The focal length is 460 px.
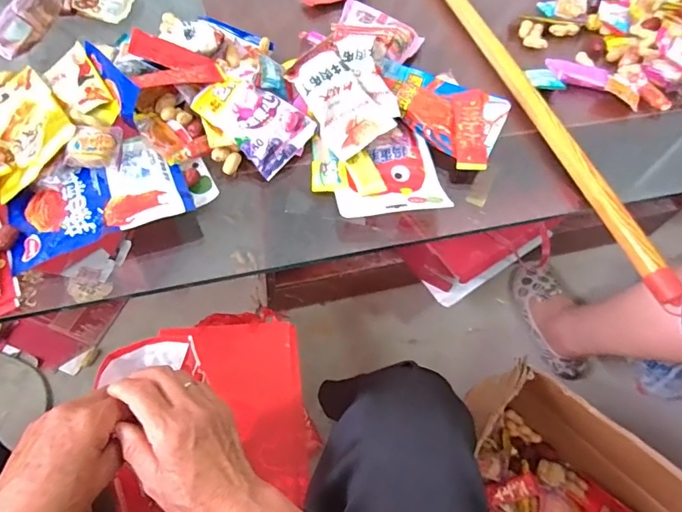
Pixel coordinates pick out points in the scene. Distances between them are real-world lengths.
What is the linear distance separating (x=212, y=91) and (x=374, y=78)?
0.189 metres

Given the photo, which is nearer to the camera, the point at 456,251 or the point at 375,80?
the point at 375,80

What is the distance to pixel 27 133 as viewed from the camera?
477 millimetres

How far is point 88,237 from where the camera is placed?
0.434 meters

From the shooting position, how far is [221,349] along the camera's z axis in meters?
0.668

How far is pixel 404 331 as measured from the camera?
3.119 ft

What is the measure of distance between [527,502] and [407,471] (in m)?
0.503

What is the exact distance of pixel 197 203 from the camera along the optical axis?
47.1cm

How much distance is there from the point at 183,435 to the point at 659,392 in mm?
949

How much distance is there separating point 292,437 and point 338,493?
0.254 m

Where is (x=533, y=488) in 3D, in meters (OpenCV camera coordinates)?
(0.298, 0.360, 0.745)

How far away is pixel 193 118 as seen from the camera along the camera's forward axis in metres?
0.500

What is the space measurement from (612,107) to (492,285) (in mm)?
472

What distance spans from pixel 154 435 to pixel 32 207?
279mm

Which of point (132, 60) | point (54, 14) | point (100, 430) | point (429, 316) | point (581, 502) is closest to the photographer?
point (100, 430)

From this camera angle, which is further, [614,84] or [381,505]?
[614,84]

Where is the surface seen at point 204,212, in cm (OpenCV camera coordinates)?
(-28.0, -9.0, 92.8)

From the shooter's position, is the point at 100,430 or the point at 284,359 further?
the point at 284,359

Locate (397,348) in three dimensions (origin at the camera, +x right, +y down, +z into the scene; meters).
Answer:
(0.111, 0.183, 0.934)

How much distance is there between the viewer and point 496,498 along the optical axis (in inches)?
29.54

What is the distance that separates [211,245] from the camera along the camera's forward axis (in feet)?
3.169

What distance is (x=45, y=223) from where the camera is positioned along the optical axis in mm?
443

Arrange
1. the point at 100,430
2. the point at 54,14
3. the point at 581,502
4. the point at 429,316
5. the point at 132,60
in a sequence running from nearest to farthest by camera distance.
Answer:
the point at 100,430 < the point at 132,60 < the point at 54,14 < the point at 581,502 < the point at 429,316
